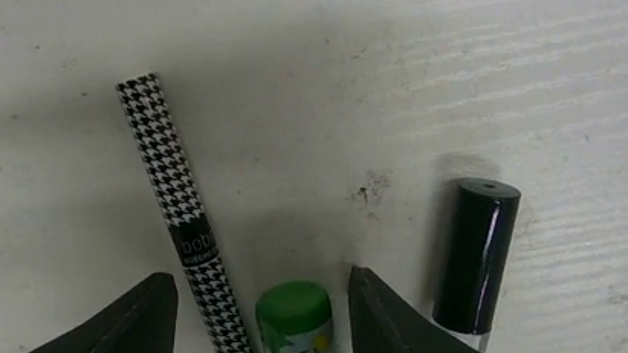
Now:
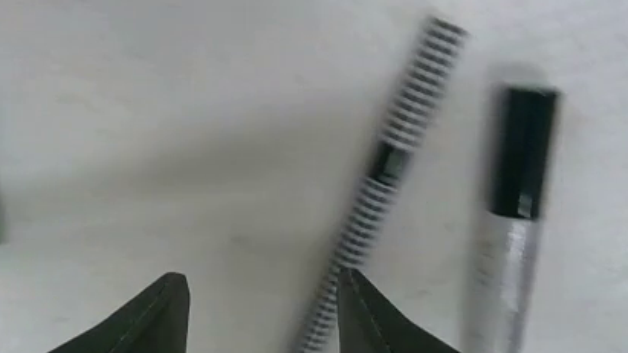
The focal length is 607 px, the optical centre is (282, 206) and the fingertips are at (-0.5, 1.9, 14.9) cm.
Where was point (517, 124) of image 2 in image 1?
[469, 221]
